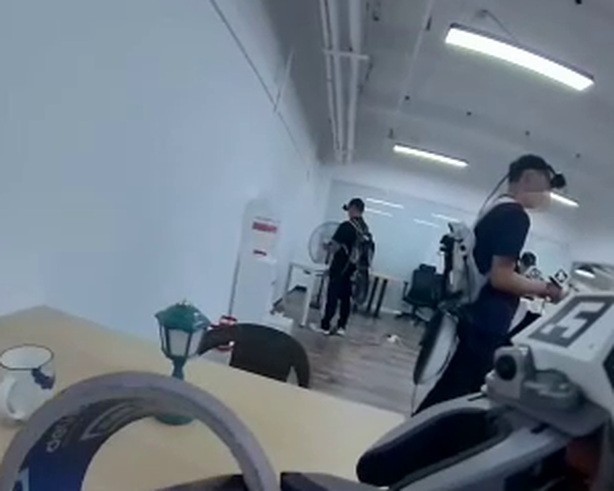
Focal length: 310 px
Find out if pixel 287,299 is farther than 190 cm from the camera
Yes
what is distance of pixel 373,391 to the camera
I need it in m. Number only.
2.384
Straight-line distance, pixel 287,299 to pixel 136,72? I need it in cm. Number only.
368.8
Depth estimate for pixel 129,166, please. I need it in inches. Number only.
41.6
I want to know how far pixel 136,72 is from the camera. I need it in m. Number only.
0.996
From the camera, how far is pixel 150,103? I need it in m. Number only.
1.114
